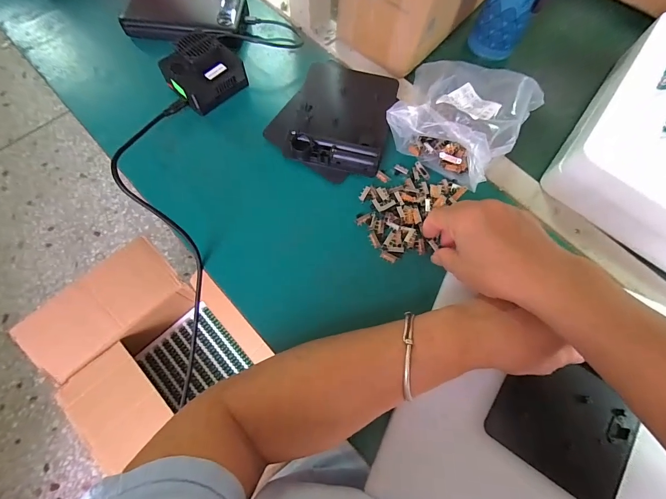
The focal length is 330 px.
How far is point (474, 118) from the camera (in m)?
0.34
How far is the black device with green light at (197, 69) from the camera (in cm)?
39.9
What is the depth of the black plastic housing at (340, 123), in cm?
38.9
